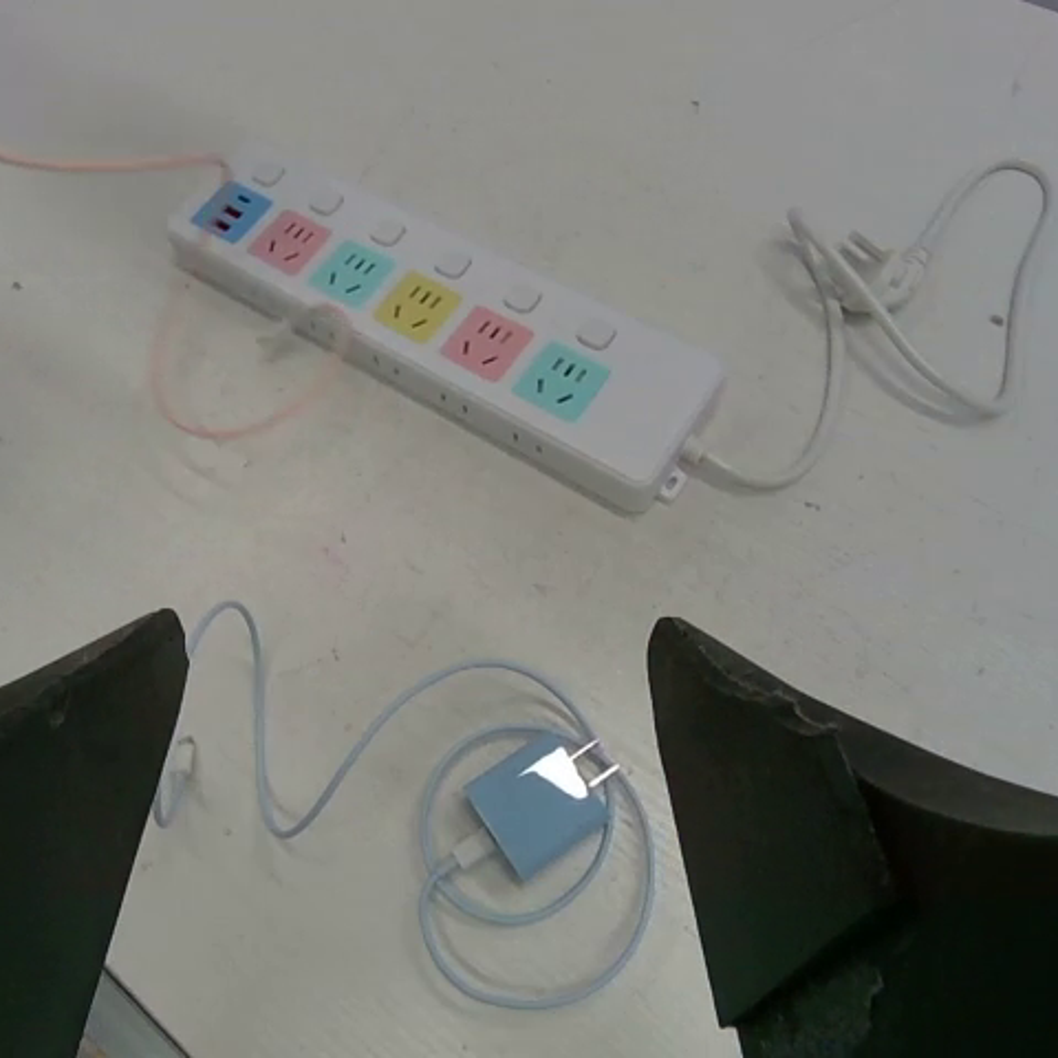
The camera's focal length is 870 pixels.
the white power strip near <569, 384> width (real)	0.083 metres
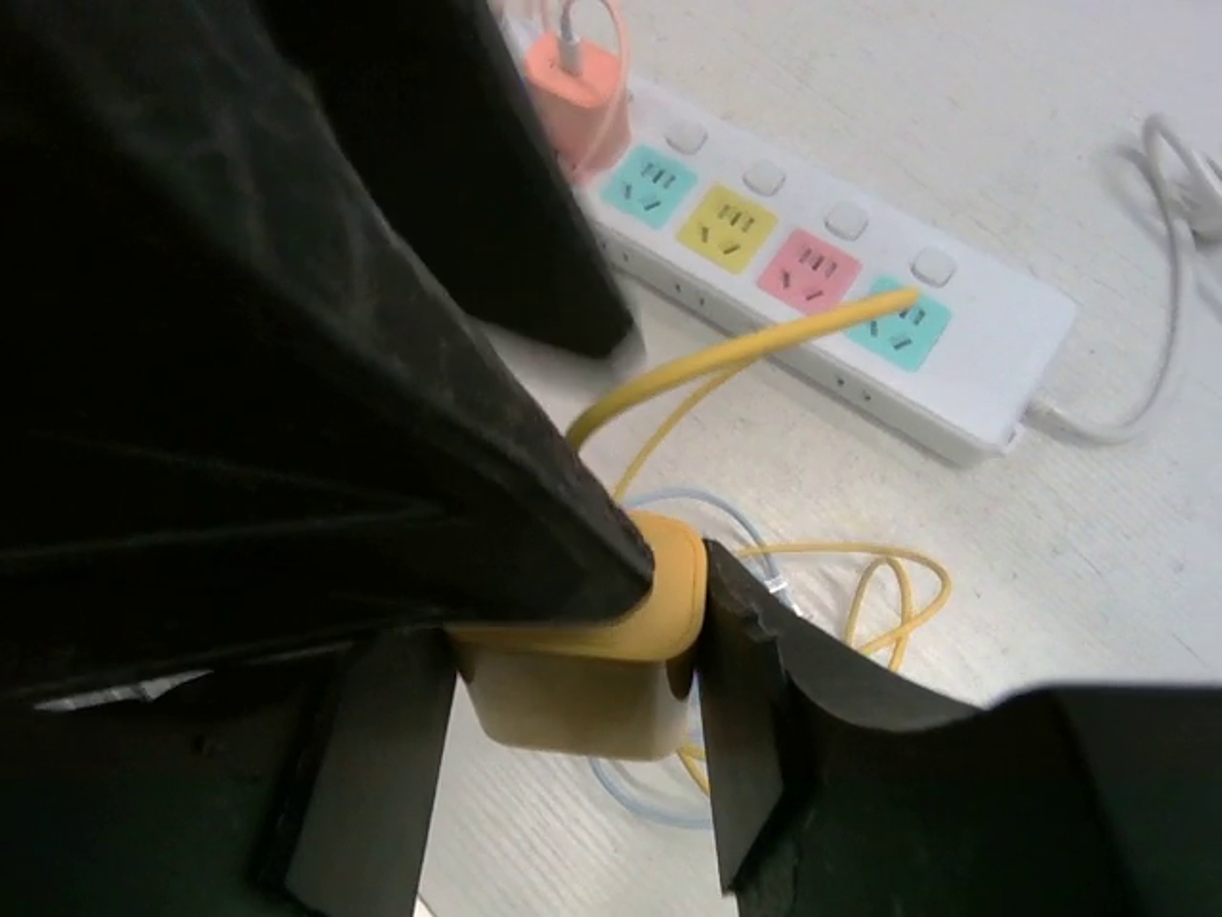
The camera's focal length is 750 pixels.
the yellow sticker near <728, 228> width (real)	0.034 metres
